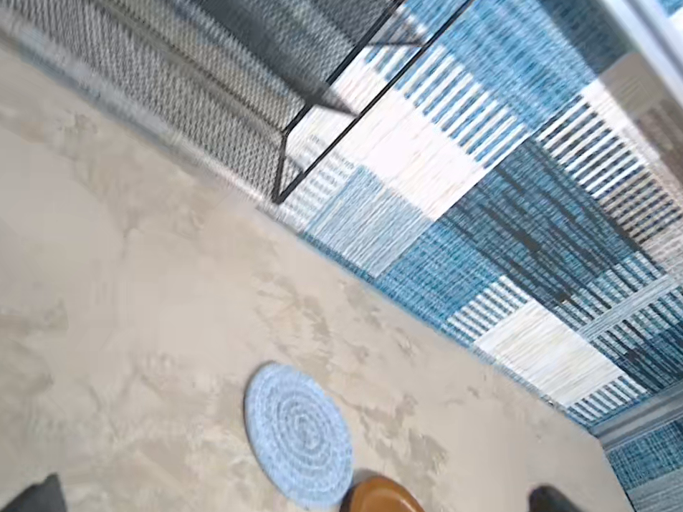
Pixel (x=185, y=191) is at a depth of 47 cm.
The photo places pixel (x=104, y=318) at a depth of 32 cm.
Checking pixel (x=349, y=102) against pixel (x=235, y=271), the one with less depth is pixel (x=235, y=271).
From where the picture was taken, pixel (x=239, y=437) is about 34 cm away.
